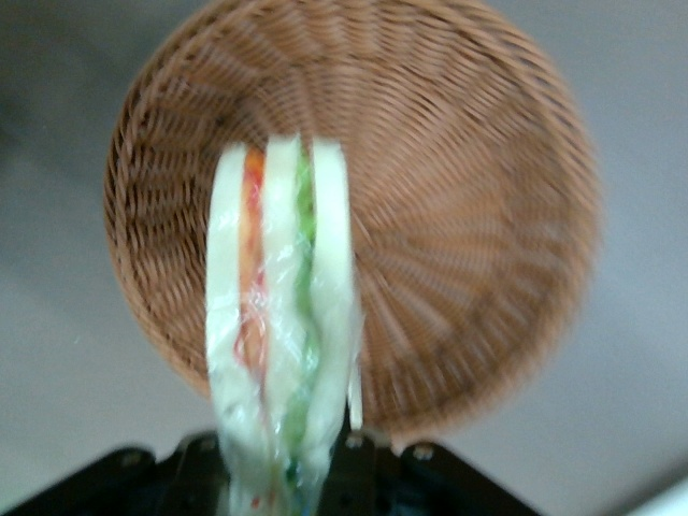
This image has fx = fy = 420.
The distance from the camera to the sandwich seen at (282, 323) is 119mm.
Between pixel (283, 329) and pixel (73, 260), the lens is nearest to pixel (283, 329).
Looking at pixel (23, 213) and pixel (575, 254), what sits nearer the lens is pixel (575, 254).
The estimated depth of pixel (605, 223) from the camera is 279mm.
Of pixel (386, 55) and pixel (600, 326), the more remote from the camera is pixel (600, 326).
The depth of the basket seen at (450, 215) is 275mm.
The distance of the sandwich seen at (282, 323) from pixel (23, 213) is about 298mm.
